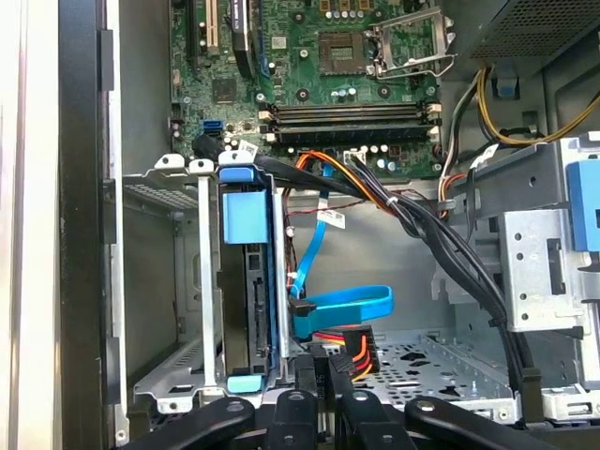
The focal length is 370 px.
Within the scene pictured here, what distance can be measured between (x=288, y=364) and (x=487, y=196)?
0.18 metres

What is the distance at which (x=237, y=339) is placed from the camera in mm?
195

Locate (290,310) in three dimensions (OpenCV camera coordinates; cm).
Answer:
(-0.5, 4.7, 21.9)

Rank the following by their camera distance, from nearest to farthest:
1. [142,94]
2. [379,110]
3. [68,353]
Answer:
[68,353] < [142,94] < [379,110]

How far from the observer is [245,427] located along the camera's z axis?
0.340ft

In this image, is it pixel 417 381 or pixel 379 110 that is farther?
pixel 379 110

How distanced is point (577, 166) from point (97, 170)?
23.7cm

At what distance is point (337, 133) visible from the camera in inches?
12.54

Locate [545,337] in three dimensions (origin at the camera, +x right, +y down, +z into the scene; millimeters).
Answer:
(141, 61, 209)

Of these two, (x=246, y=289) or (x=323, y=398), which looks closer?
(x=323, y=398)

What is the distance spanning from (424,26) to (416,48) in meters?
0.02

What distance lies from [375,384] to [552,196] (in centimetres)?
15.5

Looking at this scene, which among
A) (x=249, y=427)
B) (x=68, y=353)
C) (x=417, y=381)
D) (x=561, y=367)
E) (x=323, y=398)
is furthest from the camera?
(x=417, y=381)

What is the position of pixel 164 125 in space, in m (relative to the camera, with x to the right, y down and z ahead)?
(-0.116, -0.092, 0.321)

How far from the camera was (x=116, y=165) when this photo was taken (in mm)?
185

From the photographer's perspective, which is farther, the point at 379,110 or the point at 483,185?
the point at 379,110

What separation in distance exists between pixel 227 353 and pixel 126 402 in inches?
2.05

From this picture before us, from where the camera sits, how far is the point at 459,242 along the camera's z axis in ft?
0.82

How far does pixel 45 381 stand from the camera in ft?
0.58

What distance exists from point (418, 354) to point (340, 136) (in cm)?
19.4

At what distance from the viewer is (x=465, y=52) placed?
306mm

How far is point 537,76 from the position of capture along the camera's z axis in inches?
13.95

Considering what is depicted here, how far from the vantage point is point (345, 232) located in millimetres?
355
